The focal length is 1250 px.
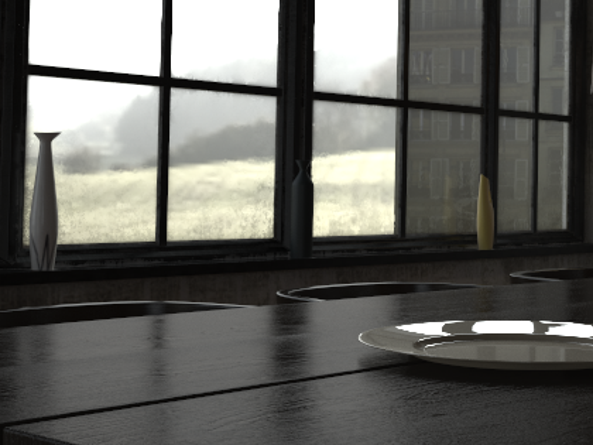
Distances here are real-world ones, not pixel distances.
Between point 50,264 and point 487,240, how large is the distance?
2.09m

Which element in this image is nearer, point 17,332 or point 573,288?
point 17,332

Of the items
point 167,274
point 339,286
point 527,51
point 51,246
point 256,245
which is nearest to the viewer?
point 339,286

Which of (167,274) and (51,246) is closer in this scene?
(51,246)

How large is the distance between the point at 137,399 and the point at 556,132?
447cm

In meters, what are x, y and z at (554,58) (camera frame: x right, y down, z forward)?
(1.21, -0.77, 5.76)

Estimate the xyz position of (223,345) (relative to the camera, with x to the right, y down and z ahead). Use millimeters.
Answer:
(-116, 200, 2112)

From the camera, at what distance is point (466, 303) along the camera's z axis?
2.86m

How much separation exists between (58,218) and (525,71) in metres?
2.50

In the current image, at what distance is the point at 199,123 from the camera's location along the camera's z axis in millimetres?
4330

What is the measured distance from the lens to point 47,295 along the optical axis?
3.84 metres

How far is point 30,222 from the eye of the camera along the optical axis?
12.5 ft

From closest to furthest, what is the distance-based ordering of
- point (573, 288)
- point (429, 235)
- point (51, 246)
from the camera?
1. point (573, 288)
2. point (51, 246)
3. point (429, 235)

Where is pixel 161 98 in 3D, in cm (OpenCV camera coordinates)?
(-44, -41, 421)

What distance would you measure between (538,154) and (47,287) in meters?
2.66

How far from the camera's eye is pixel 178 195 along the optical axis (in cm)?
428

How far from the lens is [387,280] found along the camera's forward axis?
15.9 feet

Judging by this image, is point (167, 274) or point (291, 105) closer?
point (167, 274)

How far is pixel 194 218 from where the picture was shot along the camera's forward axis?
4.33 meters

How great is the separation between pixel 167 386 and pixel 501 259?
12.5 feet

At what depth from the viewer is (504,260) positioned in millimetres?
5372

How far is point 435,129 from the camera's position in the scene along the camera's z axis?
5.18m

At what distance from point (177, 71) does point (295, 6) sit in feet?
1.89
